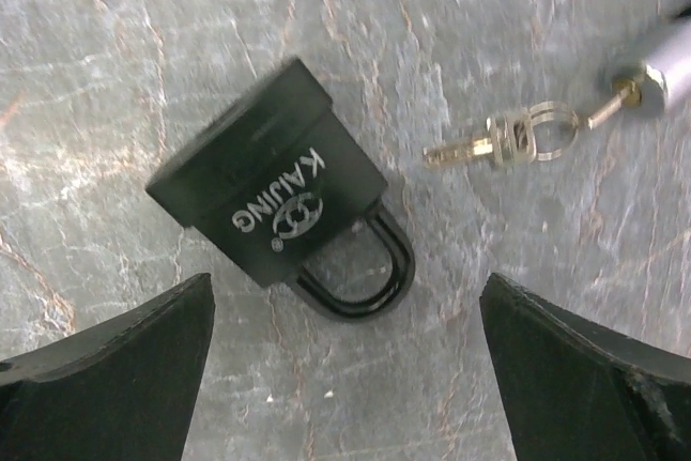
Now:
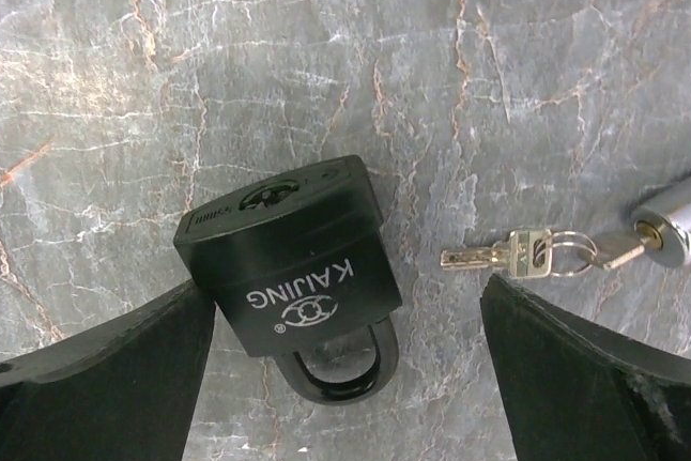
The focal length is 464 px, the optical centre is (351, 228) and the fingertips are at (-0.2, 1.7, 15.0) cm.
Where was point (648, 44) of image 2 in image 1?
out of view
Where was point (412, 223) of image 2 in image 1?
[386, 126]
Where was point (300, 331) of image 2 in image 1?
[296, 245]
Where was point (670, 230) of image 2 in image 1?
[645, 78]
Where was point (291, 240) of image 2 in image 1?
[249, 143]
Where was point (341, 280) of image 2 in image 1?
[315, 174]
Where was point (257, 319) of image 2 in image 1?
[251, 243]
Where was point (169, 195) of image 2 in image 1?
[142, 135]
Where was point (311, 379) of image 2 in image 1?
[324, 303]
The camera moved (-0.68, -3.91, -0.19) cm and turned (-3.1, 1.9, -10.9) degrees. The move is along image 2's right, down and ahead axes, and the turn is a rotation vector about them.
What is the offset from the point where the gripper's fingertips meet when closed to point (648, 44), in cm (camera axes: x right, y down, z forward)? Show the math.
Same point in image 1: out of view, so can't triangulate
Depth: about 14.6 cm
Right of the camera: about 9.5 cm
Down from the camera: about -5.9 cm
Offset = (right, down, depth) - fingertips = (9.5, -5.9, 14.6) - (-0.2, 1.7, 15.0) = (9.7, -7.6, -0.4) cm
Between the fingers? no
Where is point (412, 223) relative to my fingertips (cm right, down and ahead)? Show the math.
Same point in image 1: (386, 126)
Lens distortion: small
With the camera's turn undone = (386, 126) rotated by (3.1, -1.9, 10.9) degrees = (392, 107)
Disparity in y = 107 - 223 = -116 px
Pixels from centre = 107 - 228 = -121 px
Depth = (focal length * move down - pixels from centre * move ahead) / disparity = (464 * (-3.91) - (-121) * (-0.19)) / (-116) = (-1814.24 - 22.99) / (-116) = -1837.23 / (-116) = 15.8 cm
Right of the camera = (x - centre x) * depth / focal length = (412 - 351) * 15.8 / 464 = 2.1 cm
Down from the camera = (y - centre y) * depth / focal length = (223 - 228) * 15.8 / 464 = -0.2 cm
Offset = (right, down, depth) - fingertips = (2.1, -0.2, 15.8) - (-0.2, 1.7, 15.0) = (2.3, -1.9, 0.8) cm
Between the fingers? no
